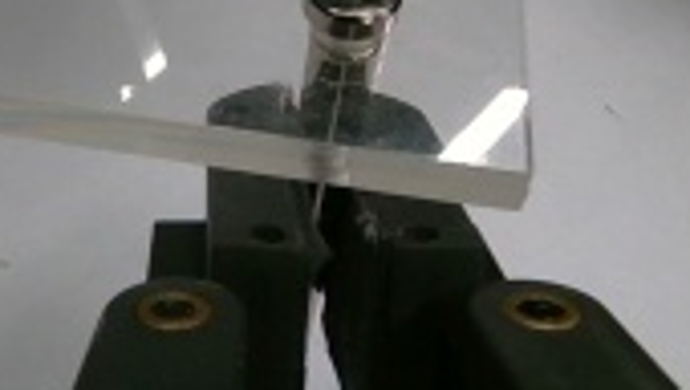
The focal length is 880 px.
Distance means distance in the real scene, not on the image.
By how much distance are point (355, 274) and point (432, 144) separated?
0.016 meters

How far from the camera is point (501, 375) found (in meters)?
0.071

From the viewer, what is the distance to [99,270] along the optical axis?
0.147m

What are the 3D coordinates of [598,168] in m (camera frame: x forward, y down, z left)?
(0.214, -0.006, -0.058)

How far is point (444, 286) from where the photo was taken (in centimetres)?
8.4

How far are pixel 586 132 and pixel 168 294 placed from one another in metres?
0.164

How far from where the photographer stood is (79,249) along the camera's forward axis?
148 mm

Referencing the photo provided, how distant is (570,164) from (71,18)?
0.117 metres

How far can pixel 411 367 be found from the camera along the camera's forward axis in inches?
3.33

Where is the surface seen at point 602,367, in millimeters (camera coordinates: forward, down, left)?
(70, 13, -20)

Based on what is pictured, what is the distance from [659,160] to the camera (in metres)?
0.224

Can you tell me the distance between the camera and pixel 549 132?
21.5cm

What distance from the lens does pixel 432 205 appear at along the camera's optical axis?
0.305ft

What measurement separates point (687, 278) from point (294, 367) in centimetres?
14.5

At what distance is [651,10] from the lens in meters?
0.264

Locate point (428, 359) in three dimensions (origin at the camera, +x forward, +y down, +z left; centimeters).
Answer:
(8.5, 1.5, -0.8)

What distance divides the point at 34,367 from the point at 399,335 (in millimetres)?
74
